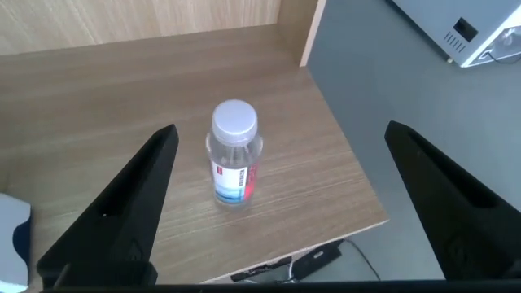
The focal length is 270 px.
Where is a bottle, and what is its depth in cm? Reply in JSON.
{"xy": [234, 139], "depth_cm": 22.8}
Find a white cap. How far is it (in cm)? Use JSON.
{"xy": [234, 118], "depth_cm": 22.9}
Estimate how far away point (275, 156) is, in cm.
44.3
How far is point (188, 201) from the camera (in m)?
0.390
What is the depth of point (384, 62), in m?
1.750
